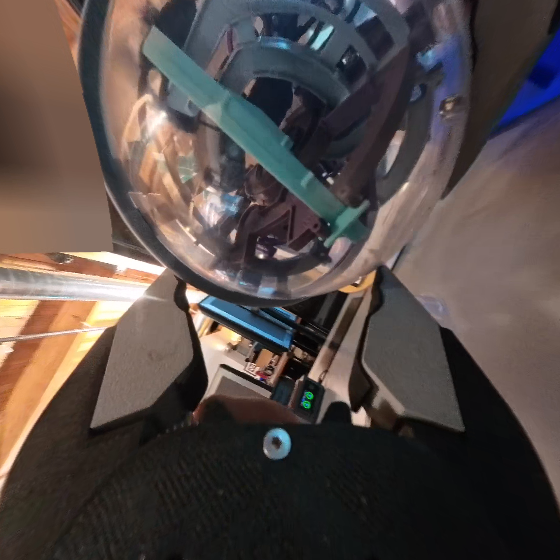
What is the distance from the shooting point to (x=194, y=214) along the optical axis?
9.4 centimetres

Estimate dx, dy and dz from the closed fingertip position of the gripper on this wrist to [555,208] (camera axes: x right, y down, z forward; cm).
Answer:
(19.5, -3.5, 1.4)

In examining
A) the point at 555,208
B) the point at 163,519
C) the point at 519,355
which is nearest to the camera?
the point at 163,519

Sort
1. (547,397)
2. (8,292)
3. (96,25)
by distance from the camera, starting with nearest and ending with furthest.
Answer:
1. (96,25)
2. (547,397)
3. (8,292)

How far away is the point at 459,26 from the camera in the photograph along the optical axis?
0.076 m

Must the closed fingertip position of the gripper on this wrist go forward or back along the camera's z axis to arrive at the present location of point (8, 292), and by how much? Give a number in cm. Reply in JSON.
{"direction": "forward", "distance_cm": 146.6}

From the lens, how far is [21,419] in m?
2.850

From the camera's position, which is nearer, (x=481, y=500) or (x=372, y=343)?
(x=481, y=500)

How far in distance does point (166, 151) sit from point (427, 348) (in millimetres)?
113

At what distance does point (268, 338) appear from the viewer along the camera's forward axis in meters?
0.715

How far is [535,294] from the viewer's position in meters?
0.150

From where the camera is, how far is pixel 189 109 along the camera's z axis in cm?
8.0

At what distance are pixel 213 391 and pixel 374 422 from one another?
83.2cm

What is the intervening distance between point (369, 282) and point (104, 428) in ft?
1.288

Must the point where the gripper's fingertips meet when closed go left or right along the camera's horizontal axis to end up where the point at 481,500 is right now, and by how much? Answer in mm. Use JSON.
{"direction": "right", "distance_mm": 39}

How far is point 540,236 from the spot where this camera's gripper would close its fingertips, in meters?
0.187

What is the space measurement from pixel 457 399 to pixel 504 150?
346mm

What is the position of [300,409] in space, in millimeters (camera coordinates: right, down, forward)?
(38, 236, 430)

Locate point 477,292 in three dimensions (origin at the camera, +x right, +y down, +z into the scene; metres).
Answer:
(0.168, 0.011, 0.200)

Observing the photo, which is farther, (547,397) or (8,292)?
(8,292)

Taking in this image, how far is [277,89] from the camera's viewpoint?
0.253ft

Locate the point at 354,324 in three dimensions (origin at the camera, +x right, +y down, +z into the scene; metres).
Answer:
(0.159, 0.095, 0.501)

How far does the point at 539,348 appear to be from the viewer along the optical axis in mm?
132

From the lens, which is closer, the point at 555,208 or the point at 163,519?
the point at 163,519

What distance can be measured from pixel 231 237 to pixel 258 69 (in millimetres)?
56

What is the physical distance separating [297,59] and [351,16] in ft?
0.069

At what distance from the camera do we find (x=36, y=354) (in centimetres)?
293.4
